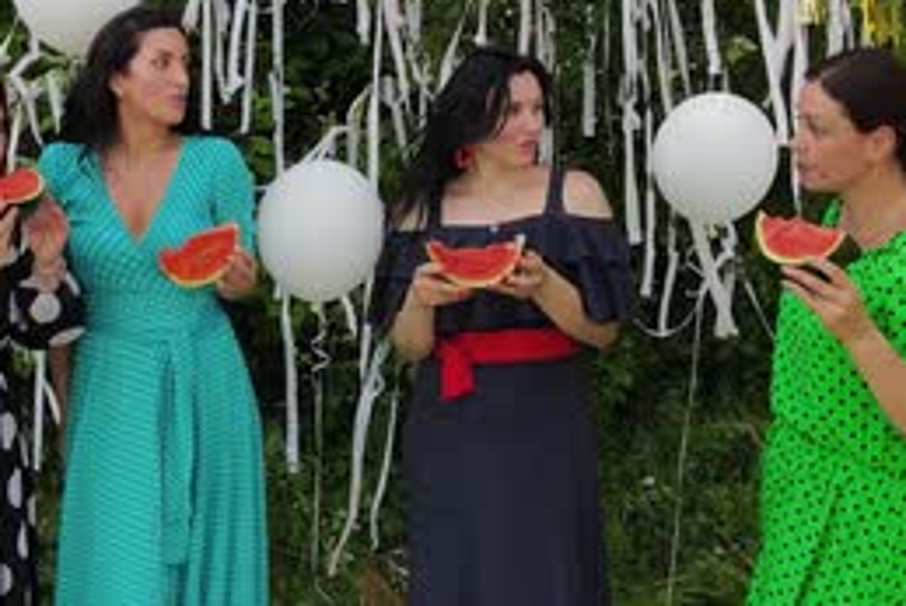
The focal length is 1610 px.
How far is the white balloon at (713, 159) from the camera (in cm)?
295.7
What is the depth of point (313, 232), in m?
2.980
